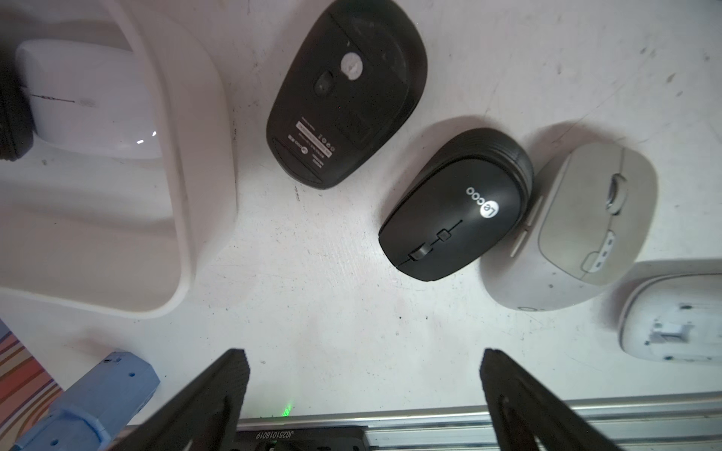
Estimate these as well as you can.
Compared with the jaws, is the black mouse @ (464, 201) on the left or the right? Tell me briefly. Right, as far as I can tell.
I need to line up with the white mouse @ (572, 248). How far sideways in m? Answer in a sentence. That's 0.11 metres right.
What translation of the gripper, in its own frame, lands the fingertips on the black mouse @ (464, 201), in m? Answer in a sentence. The gripper should go 0.05 metres right, 0.04 metres up and 0.06 metres forward.
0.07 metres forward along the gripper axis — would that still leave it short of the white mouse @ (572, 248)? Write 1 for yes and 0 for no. 0
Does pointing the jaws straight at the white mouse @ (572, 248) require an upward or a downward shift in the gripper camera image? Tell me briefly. Up in the wrist-cam view.
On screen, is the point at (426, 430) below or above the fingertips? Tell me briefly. In the shot, the point at (426, 430) is below the fingertips.
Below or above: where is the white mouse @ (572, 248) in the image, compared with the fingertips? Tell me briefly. In the image, the white mouse @ (572, 248) is above the fingertips.
